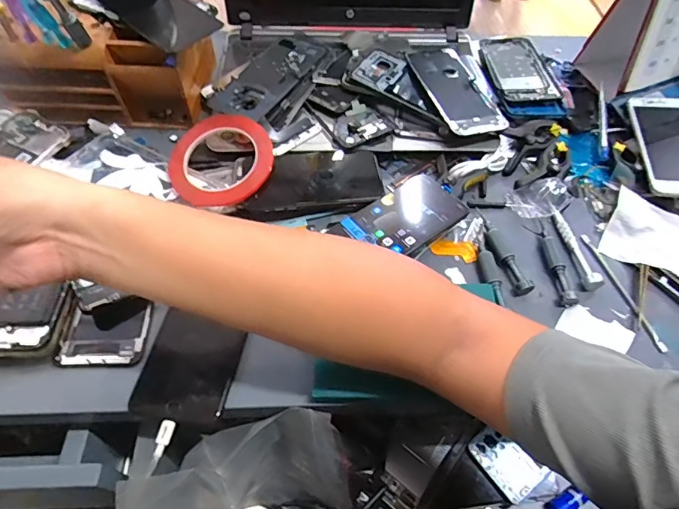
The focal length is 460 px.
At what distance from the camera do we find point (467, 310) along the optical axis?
323 mm

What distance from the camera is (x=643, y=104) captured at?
1.774 feet

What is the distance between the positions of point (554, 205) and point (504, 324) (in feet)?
0.75

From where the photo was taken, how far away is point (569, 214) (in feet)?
1.59

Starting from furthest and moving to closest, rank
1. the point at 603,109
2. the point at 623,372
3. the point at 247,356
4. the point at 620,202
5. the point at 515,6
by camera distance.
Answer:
the point at 515,6
the point at 603,109
the point at 620,202
the point at 247,356
the point at 623,372

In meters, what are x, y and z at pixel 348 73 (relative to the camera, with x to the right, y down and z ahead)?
(0.011, -0.224, 0.557)

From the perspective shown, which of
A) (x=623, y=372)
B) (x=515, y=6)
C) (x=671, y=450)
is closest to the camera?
(x=671, y=450)

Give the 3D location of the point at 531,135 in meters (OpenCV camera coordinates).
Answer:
(0.224, -0.139, 0.524)

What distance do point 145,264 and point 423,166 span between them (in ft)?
1.13

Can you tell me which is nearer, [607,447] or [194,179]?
[607,447]

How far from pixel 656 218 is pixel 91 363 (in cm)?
56.7

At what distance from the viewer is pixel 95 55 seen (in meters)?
0.49

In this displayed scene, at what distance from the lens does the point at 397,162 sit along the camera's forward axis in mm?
532

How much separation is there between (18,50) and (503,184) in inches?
21.32

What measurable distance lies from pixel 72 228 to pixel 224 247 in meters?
0.09

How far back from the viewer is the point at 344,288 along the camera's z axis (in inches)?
12.25

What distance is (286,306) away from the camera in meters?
0.31

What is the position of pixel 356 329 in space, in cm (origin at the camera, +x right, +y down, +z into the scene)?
(1.1, 5.1, 31.5)

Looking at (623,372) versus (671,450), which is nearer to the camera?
(671,450)

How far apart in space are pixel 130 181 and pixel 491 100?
0.43m

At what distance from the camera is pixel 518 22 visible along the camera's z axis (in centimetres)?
248.9

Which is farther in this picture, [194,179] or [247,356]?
[194,179]

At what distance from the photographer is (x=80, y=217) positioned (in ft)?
0.90
